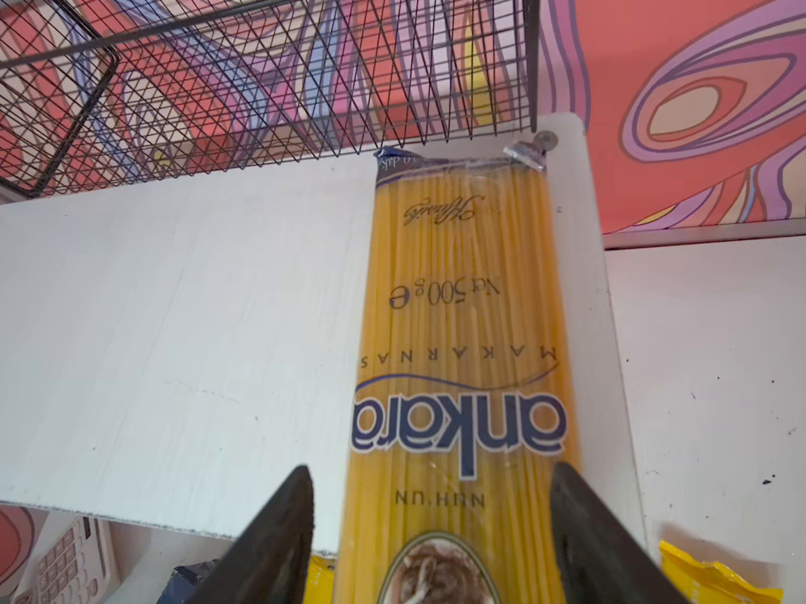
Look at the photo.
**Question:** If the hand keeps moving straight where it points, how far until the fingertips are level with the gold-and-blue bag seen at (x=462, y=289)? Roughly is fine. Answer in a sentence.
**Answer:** Along where the gripper points, the separation between its tips and the gold-and-blue bag is 7 centimeters.

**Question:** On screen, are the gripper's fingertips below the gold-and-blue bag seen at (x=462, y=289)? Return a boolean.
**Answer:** True.

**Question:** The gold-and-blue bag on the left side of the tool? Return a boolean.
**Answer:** False

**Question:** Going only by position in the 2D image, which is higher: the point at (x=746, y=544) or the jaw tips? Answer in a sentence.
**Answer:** In the 2D image, the jaw tips appear higher than the point at (x=746, y=544).

